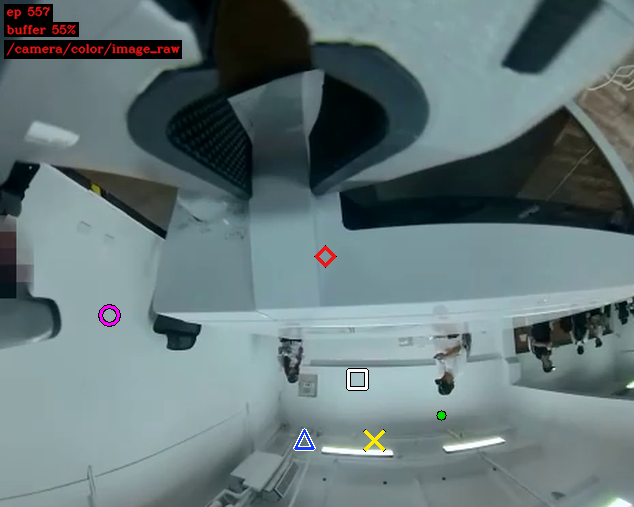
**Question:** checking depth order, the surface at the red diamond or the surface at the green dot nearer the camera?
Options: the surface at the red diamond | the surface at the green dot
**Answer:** the surface at the red diamond

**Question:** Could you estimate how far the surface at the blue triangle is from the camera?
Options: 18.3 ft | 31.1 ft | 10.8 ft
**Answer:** 10.8 ft

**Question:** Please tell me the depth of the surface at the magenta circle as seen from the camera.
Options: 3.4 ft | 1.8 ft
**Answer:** 3.4 ft

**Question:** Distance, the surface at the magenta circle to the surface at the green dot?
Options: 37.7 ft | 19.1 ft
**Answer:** 19.1 ft

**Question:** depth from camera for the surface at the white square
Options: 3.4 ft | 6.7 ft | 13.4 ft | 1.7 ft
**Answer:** 13.4 ft

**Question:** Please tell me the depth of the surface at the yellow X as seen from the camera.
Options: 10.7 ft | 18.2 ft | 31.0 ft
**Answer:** 10.7 ft

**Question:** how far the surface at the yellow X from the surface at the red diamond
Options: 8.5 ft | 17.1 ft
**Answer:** 17.1 ft

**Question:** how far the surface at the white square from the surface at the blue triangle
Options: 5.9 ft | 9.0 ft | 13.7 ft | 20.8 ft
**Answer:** 5.9 ft

